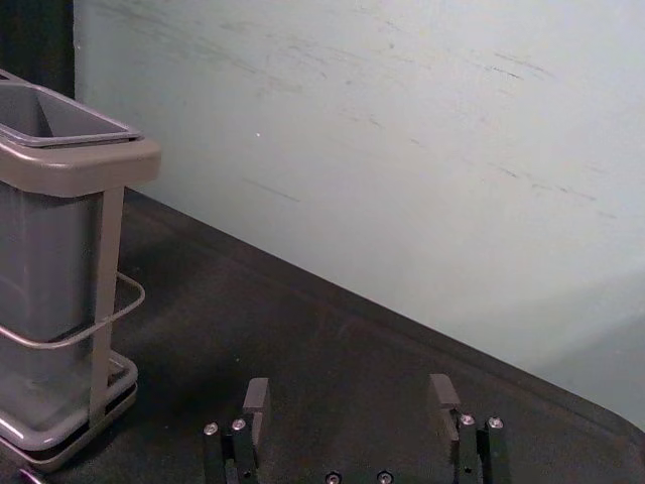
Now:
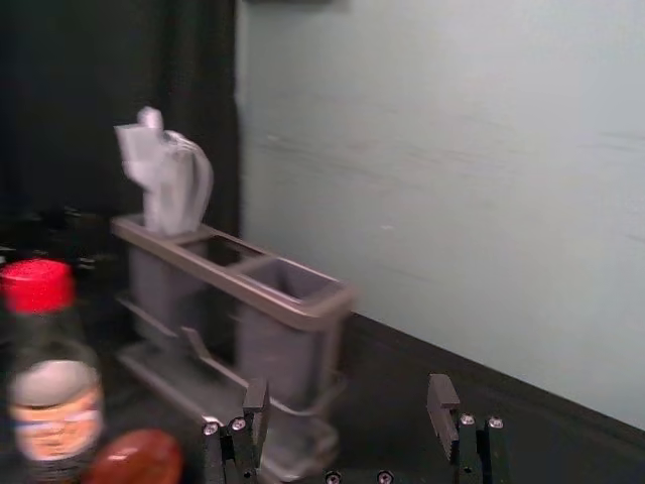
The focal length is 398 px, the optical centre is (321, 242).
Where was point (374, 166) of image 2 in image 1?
[249, 57]
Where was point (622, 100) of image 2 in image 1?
[520, 19]
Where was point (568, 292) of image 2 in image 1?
[436, 223]
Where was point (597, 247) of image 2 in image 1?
[469, 178]
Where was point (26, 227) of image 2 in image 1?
out of view
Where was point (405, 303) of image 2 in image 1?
[272, 224]
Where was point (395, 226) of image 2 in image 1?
[268, 134]
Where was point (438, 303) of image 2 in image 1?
[307, 226]
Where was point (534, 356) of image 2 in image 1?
[395, 286]
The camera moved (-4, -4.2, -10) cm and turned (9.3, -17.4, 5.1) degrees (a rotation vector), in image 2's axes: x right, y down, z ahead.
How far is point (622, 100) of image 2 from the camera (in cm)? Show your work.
In image 1: (520, 19)
Lens distortion: small
Without the rotation = (520, 19) rotated by (-9.3, 17.4, -5.1) degrees = (653, 36)
Shift in y = 36 - 100 = -64 px
Pixels from centre = 36 - 242 = -206 px
Depth = (focal length * move down - pixels from centre * move ahead) / shift = (398 * (-4.2) - (-206) * (-10)) / (-64) = (-1671.6 - 2060) / (-64) = -3731.6 / (-64) = 58.3 cm
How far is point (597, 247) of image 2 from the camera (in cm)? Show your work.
In image 1: (469, 178)
Lens distortion: small
Without the rotation = (469, 178) rotated by (-9.3, 17.4, -5.1) degrees = (620, 217)
Shift in y = 217 - 247 = -30 px
Pixels from centre = 217 - 242 = -25 px
Depth = (focal length * move down - pixels from centre * move ahead) / shift = (398 * (-4.2) - (-25) * (-10)) / (-30) = (-1671.6 - 250) / (-30) = -1921.6 / (-30) = 64.1 cm
